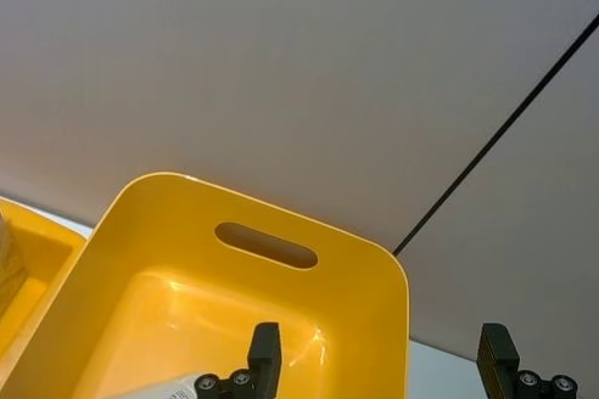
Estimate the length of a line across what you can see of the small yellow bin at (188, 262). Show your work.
Real size ~ 21.0 cm
Edges: (59, 295), (406, 333)
Size in the image = sqrt((406 - 59)**2 + (333 - 295)**2) = 349 px
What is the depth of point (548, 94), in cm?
24.1
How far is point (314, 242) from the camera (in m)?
0.355
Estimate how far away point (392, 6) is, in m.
0.220
